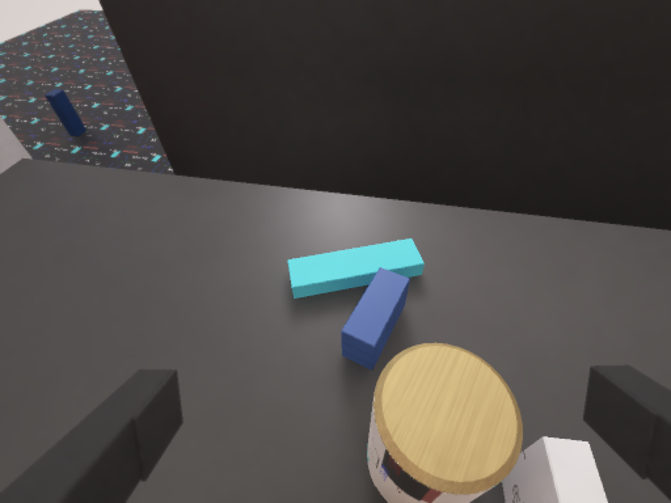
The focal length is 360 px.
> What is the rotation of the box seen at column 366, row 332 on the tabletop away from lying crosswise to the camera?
61 degrees.
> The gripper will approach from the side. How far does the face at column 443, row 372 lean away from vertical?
90 degrees.
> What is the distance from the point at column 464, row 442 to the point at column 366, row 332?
12.4 cm.
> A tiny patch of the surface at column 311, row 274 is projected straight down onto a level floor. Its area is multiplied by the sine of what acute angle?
90 degrees.
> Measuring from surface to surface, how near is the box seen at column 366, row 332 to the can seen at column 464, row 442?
3.6 cm.
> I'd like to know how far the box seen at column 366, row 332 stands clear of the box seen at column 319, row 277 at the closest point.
1.3 cm.
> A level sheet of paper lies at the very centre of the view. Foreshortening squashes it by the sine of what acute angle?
48 degrees.
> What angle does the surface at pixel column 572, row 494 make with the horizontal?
0 degrees.
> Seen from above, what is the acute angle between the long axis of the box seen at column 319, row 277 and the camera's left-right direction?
12 degrees.
